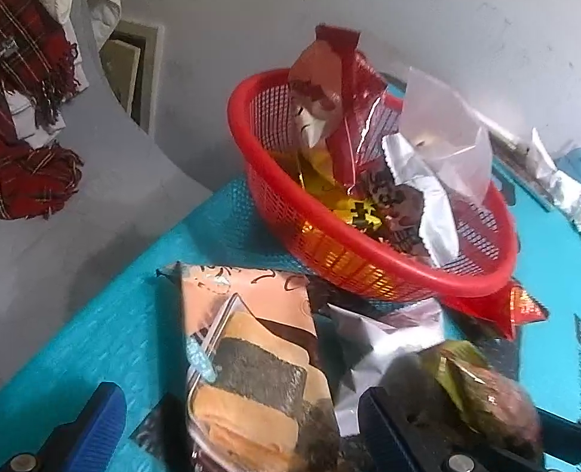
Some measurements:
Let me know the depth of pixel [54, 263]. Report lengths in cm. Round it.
Roughly 44 cm
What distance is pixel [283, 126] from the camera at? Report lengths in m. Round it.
Roughly 0.21 m
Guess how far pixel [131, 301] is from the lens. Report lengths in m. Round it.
Roughly 0.14 m
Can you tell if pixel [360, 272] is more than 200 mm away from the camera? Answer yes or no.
No
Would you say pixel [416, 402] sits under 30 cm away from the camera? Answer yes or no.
Yes
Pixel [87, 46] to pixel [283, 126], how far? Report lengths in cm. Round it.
Roughly 56 cm
